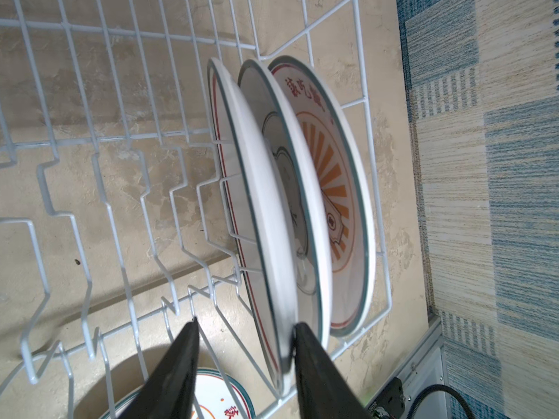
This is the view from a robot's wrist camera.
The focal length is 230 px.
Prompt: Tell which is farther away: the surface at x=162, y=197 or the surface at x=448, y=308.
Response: The surface at x=448, y=308

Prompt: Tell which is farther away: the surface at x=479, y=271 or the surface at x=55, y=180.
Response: The surface at x=479, y=271

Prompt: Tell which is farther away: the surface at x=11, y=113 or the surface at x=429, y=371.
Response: The surface at x=429, y=371

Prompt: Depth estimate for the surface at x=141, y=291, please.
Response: 211 mm

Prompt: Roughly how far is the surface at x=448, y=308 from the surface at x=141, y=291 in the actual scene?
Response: 692 mm

